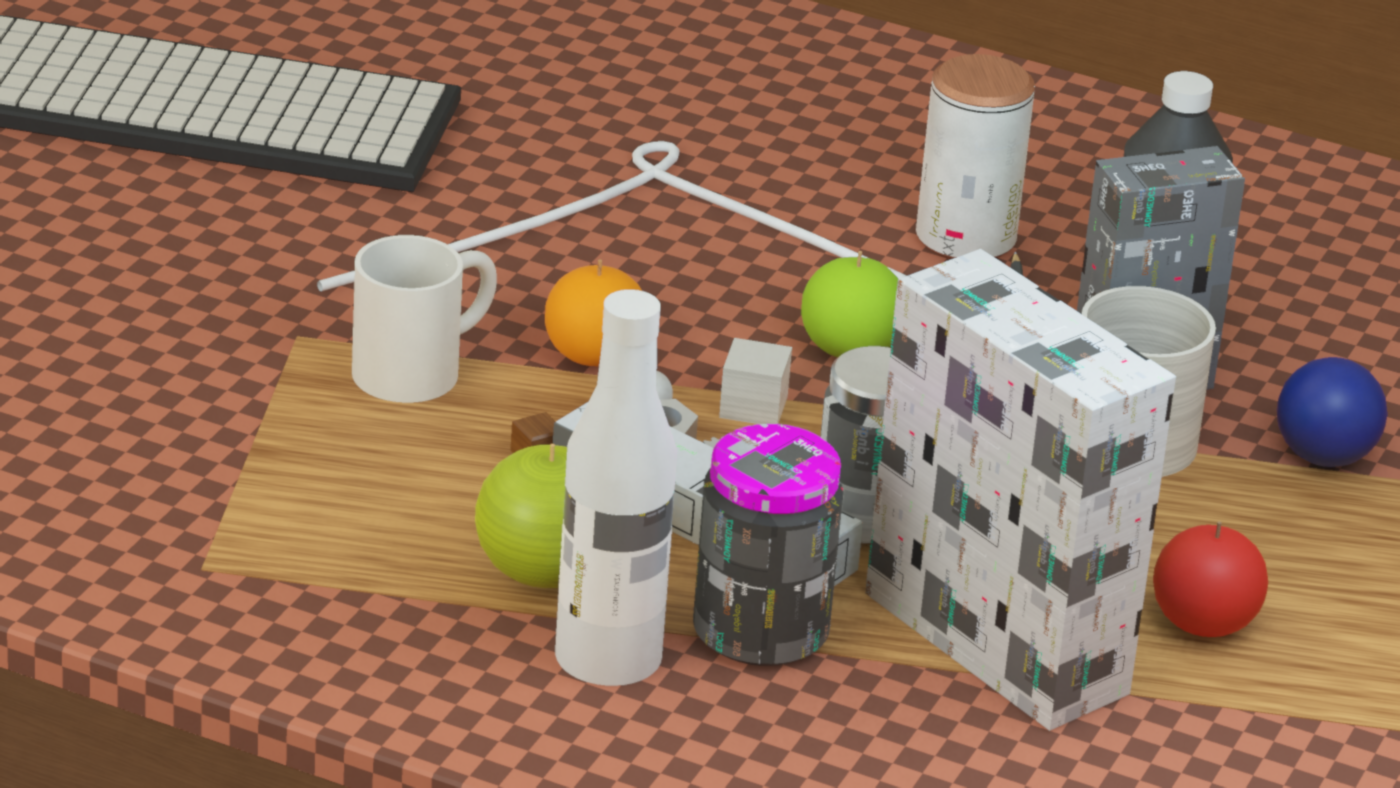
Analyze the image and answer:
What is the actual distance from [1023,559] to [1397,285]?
22.26 inches

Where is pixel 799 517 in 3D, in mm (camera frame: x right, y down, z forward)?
(55, 68, 2485)

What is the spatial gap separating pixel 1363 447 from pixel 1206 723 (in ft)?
0.91

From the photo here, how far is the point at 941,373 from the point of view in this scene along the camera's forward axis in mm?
2485

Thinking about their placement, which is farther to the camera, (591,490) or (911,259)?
(911,259)

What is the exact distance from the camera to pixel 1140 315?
108.52 inches

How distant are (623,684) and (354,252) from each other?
1.596 feet

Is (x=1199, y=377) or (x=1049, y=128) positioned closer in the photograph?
(x=1199, y=377)

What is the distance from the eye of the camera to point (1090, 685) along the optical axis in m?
2.51

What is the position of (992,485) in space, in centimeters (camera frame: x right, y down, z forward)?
(16.1, 5.0, 247.9)

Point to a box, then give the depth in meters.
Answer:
[1017,486], 2.462 meters

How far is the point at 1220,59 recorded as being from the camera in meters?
5.22

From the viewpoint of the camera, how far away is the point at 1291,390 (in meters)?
2.73

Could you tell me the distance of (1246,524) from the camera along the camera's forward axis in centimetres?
269.3

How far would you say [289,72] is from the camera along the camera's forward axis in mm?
3051

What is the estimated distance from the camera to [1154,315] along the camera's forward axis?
275.5cm

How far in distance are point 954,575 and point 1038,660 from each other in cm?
7.4

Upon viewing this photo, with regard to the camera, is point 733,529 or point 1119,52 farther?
point 1119,52

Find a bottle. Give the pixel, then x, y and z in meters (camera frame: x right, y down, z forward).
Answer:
[618,508], at (-0.044, 0.062, 2.451)
